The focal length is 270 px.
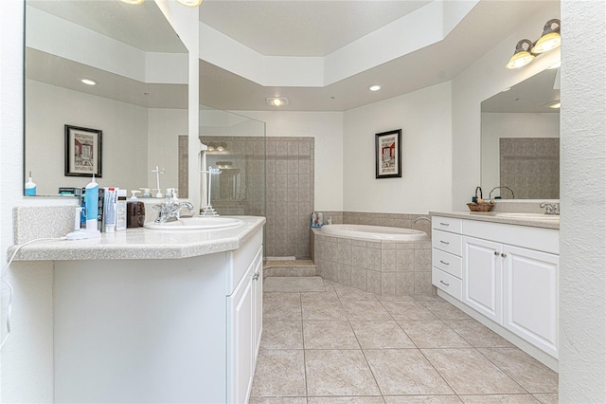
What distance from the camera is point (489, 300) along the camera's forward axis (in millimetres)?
1966

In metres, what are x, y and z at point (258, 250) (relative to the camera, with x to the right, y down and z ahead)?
(-0.28, 0.31, 1.72)

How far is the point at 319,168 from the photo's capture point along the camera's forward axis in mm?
4152

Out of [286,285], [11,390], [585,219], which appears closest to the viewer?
[585,219]

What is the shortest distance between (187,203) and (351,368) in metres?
1.31

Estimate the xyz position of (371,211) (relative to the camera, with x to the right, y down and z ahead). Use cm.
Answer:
(97, 13, 385)

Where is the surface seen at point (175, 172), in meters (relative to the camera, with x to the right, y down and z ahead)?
(-0.78, -0.18, 1.67)

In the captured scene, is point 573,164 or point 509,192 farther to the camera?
point 509,192

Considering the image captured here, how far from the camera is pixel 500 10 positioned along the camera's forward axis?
2.01 m

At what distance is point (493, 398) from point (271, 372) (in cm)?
113

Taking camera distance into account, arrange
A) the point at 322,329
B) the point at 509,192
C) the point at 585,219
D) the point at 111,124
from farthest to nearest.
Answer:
the point at 509,192, the point at 322,329, the point at 111,124, the point at 585,219

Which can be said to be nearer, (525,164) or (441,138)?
(525,164)

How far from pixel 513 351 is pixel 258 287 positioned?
1.69 metres

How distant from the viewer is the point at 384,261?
9.37 feet

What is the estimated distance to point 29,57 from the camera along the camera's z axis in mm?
826

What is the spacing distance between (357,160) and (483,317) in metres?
2.48

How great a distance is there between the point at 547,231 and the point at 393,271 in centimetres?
150

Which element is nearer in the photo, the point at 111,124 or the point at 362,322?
the point at 111,124

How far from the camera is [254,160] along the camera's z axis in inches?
142

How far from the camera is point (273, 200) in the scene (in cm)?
407

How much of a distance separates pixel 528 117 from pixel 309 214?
2708 millimetres

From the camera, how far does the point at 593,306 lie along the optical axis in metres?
0.57

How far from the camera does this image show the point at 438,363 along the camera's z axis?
1626mm
